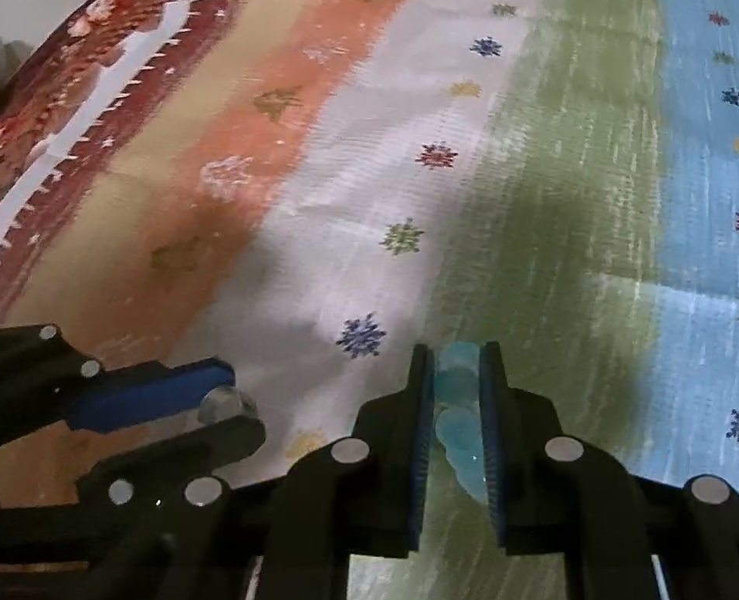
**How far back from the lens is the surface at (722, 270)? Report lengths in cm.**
19.4 cm.

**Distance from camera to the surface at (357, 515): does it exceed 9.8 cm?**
No.

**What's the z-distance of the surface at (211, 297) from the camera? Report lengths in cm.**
25.9 cm.

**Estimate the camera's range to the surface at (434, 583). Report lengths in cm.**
17.2 cm.

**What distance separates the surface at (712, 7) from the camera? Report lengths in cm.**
28.3 cm.

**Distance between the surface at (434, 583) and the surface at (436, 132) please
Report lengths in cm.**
24.7 cm.

